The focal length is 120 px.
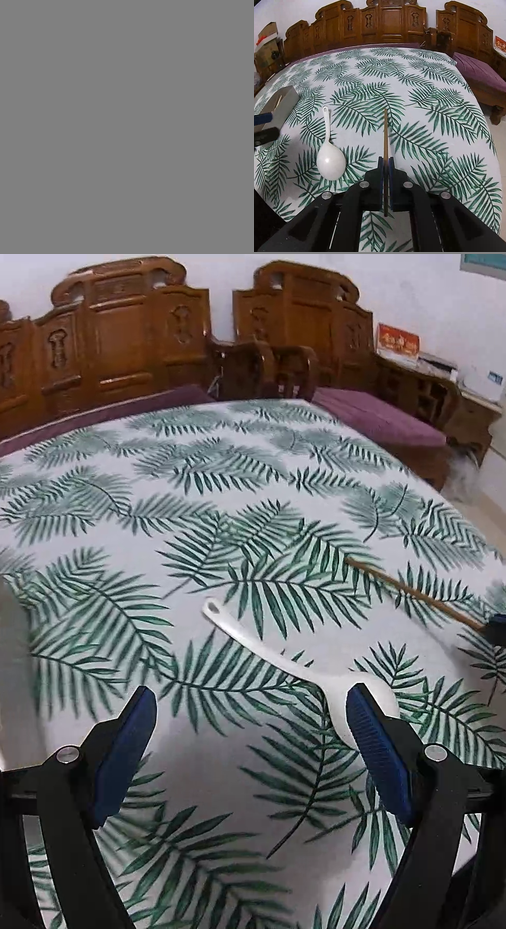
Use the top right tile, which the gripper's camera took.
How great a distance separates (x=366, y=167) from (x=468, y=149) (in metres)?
0.19

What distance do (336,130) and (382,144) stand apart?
10.2 cm

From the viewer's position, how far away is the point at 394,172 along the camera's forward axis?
0.310 ft

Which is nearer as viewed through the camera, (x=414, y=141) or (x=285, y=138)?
(x=414, y=141)

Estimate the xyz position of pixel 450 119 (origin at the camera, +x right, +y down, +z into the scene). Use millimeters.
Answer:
(151, -16, 229)

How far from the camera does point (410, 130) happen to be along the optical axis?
220 mm

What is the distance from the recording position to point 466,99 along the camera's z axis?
0.27 meters

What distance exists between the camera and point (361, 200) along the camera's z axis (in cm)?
6.5

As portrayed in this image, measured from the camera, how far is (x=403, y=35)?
96.1 centimetres

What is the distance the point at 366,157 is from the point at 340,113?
0.13m

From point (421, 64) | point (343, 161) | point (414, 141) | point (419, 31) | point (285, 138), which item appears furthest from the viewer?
point (419, 31)

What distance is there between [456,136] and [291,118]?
419 millimetres

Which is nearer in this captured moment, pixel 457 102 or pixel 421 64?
pixel 457 102

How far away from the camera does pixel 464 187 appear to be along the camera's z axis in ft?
0.46

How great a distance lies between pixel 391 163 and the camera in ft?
0.35

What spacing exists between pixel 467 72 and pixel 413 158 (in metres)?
0.77

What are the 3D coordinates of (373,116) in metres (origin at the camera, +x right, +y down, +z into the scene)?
(-0.013, -0.019, 0.251)

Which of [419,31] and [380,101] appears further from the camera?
[419,31]

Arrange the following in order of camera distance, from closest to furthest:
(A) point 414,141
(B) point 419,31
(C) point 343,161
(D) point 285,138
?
(C) point 343,161 < (A) point 414,141 < (D) point 285,138 < (B) point 419,31

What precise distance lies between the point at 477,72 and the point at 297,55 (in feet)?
7.20

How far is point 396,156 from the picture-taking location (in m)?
0.19

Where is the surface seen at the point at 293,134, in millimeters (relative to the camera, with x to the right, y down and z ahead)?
(-217, 19, 244)

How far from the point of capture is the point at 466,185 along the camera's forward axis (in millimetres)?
142
